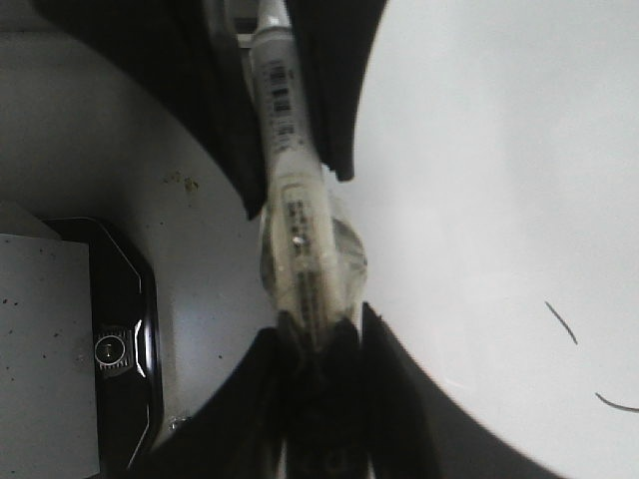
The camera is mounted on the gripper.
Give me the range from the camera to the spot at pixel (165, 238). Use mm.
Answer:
1063
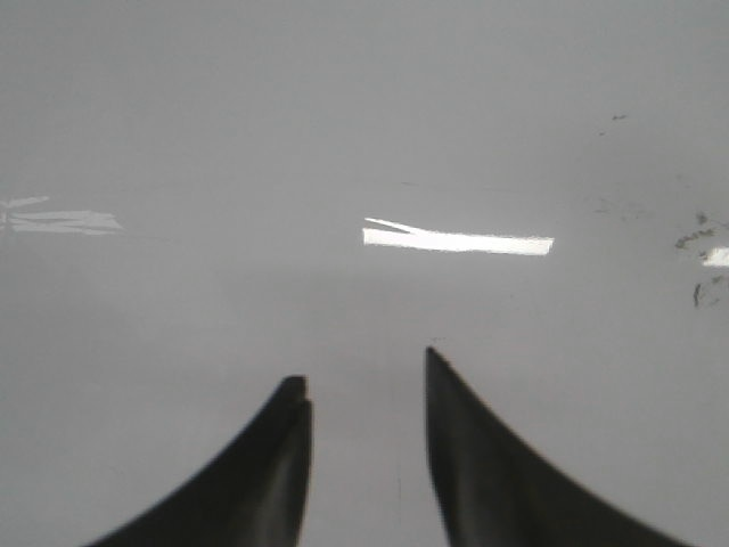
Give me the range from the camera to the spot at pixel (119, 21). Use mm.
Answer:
376
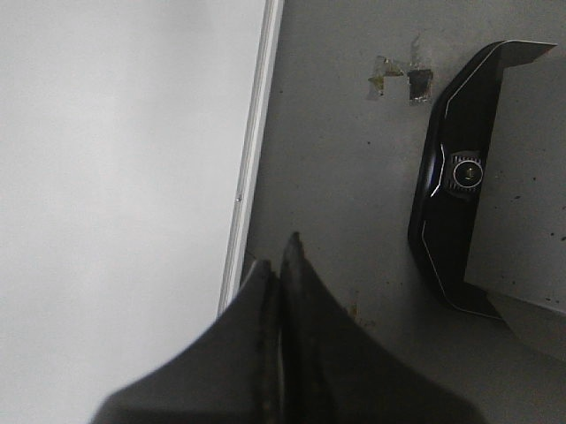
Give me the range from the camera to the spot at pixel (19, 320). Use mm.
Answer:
278
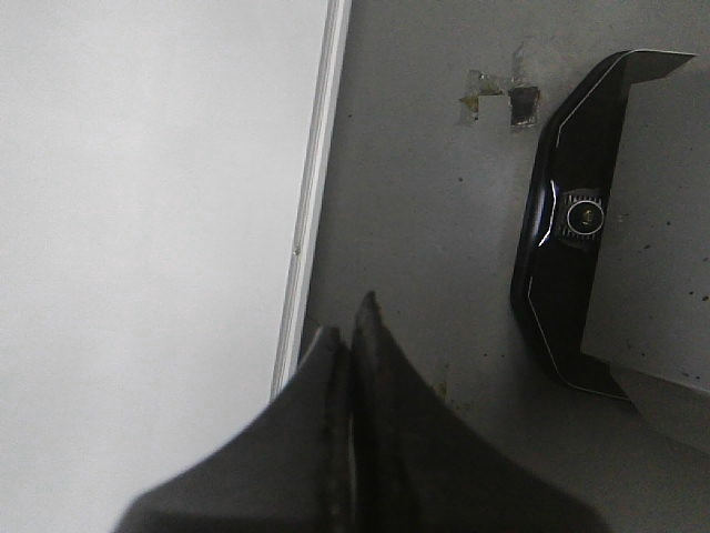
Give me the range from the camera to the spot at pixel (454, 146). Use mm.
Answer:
970
